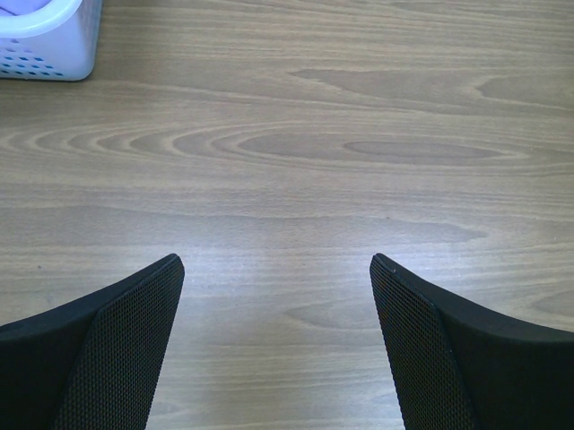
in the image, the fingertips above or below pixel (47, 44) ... Below.
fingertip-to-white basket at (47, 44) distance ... 9.1 in.
